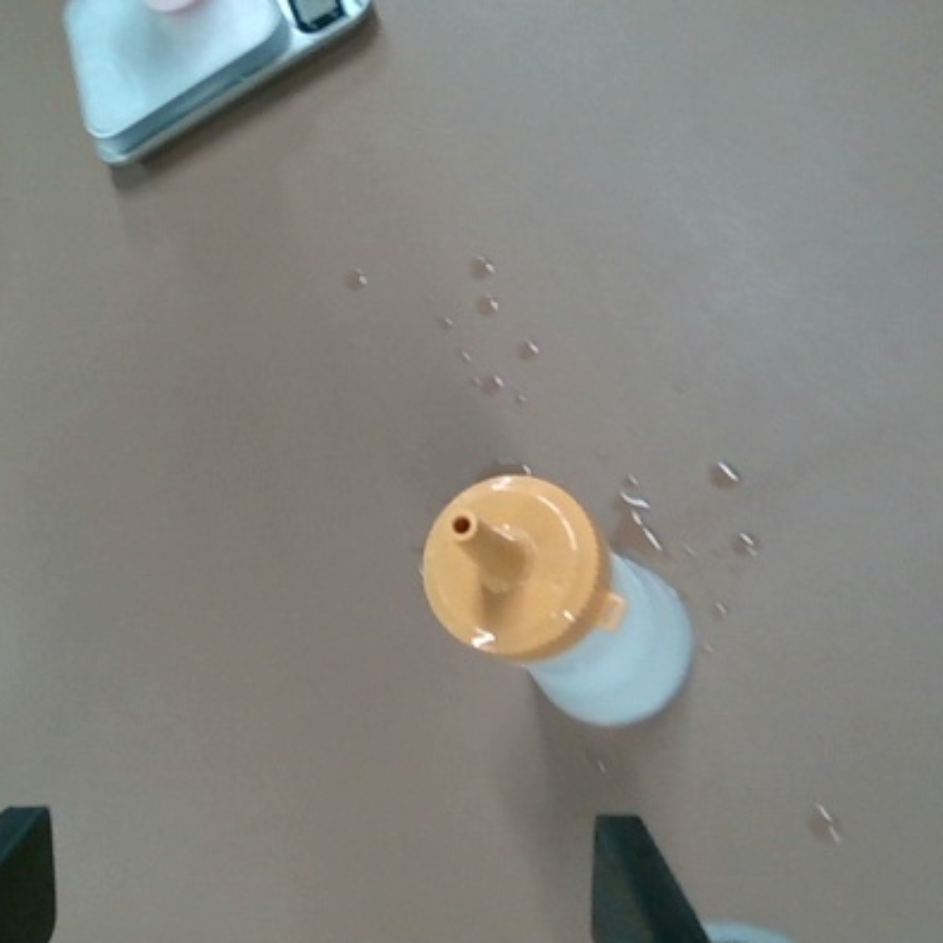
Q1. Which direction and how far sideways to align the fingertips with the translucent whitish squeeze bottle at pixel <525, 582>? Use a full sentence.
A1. Relative to the jaws, the side-to-side position of the translucent whitish squeeze bottle at pixel <525, 582> is 49 mm right.

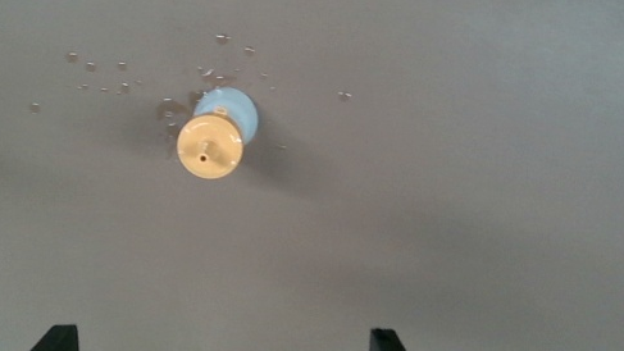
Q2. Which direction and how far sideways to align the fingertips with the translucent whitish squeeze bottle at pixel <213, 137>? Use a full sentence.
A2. Relative to the jaws, the side-to-side position of the translucent whitish squeeze bottle at pixel <213, 137> is 25 mm left.

